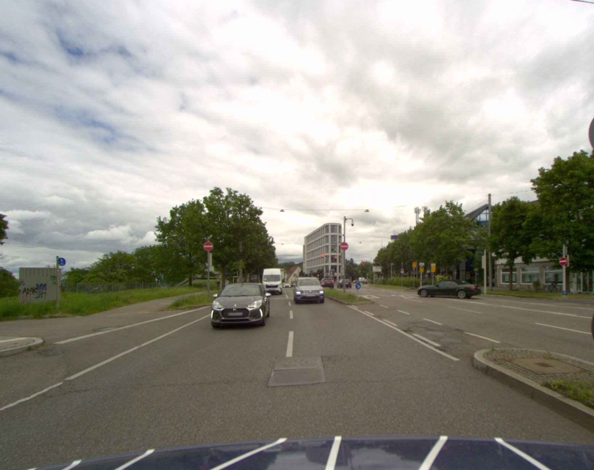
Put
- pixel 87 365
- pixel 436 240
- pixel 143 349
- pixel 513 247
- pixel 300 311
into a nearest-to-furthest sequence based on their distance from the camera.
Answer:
1. pixel 87 365
2. pixel 143 349
3. pixel 300 311
4. pixel 513 247
5. pixel 436 240

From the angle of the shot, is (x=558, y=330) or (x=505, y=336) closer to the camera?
(x=505, y=336)

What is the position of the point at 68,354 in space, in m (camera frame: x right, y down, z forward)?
(-5.32, 2.86, 7.88)

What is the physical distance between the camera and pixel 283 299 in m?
24.8

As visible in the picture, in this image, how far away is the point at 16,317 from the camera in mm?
16116

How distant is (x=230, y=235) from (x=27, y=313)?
1556cm

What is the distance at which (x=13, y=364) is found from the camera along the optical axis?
23.0 feet

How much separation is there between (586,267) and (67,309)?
33541mm

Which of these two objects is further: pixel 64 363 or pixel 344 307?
pixel 344 307

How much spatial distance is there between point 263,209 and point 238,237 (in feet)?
12.2

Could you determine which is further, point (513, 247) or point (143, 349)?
point (513, 247)

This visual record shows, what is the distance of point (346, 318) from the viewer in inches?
522

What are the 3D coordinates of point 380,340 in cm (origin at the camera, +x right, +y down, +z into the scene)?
(239, 295, 823)

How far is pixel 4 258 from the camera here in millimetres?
36208

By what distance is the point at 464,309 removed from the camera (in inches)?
617

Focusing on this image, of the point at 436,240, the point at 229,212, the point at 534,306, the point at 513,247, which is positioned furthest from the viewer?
the point at 436,240

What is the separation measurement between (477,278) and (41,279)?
56129 mm

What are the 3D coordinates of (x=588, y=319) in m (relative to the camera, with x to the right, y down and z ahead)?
(12.28, 3.46, 11.24)

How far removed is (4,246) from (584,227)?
169 feet

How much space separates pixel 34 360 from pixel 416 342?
8.89 meters

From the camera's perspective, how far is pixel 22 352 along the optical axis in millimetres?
7784

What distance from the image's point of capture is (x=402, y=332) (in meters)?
9.33

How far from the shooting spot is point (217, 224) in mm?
25551
